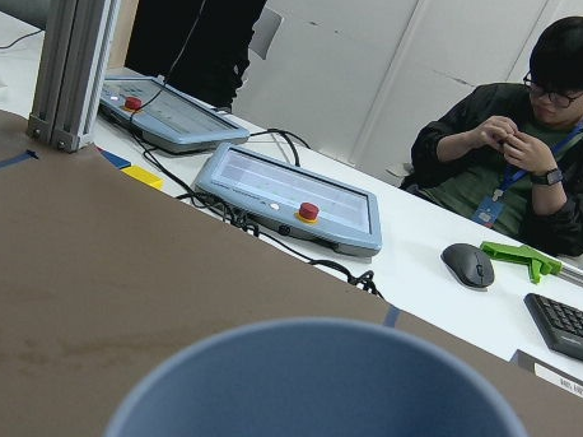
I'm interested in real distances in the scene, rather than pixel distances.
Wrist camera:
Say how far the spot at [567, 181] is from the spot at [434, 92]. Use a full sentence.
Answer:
The 3D distance between the spot at [567, 181] and the spot at [434, 92] comes to 85.4cm.
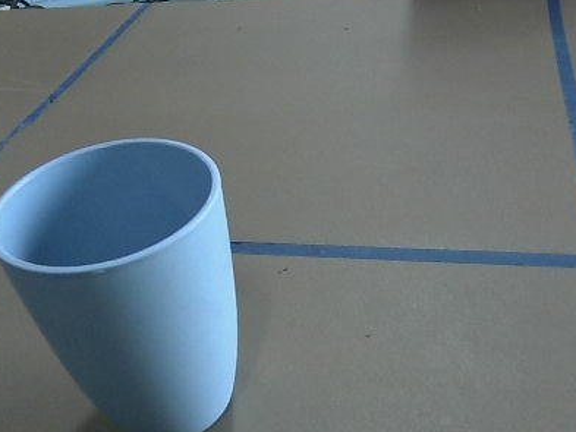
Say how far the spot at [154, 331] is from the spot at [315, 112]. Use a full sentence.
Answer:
The 3D distance between the spot at [154, 331] and the spot at [315, 112] comes to 30.2cm.
